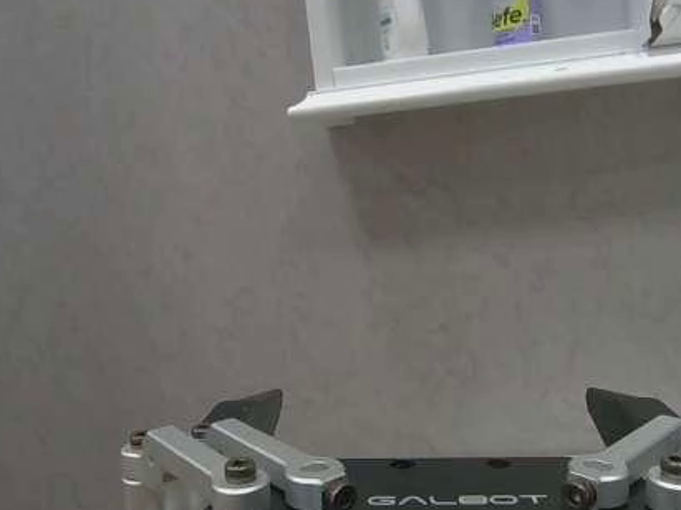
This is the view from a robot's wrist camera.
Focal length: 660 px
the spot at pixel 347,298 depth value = 69.2cm
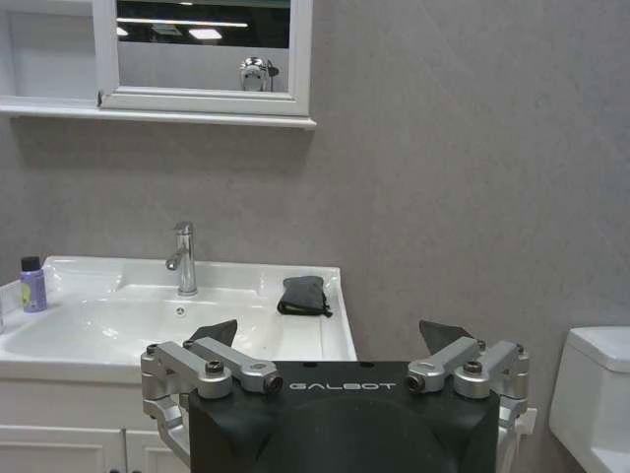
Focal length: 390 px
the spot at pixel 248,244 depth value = 105.7cm
